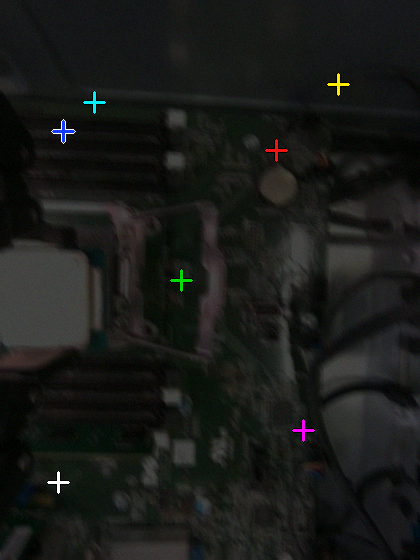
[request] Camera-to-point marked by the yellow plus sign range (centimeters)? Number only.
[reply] 15.1
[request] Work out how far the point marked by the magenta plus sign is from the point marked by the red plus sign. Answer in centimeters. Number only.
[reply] 15.5
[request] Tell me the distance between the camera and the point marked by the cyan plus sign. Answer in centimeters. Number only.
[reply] 17.8
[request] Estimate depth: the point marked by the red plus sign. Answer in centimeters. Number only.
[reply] 18.7
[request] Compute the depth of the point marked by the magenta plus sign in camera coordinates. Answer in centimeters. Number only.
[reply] 19.2
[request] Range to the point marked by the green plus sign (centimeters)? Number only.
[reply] 18.5
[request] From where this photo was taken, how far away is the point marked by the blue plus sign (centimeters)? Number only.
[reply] 17.7
